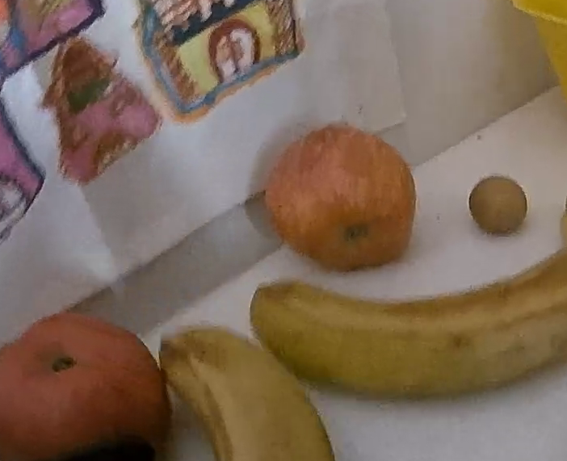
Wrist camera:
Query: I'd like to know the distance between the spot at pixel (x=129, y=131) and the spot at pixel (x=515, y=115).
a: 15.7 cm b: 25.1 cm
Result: b
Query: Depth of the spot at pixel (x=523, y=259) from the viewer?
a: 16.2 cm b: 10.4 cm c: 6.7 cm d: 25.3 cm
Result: d
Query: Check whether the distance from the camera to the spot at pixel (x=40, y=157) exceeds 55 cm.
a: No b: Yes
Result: a
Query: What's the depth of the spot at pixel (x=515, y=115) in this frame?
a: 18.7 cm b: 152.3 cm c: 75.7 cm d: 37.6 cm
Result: d
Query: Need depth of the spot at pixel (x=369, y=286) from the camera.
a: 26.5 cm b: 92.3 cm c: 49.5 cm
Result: a
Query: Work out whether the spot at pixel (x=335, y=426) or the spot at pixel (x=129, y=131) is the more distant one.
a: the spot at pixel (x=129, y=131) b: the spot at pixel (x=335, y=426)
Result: a
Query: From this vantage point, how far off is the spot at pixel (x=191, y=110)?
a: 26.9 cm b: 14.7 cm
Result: a
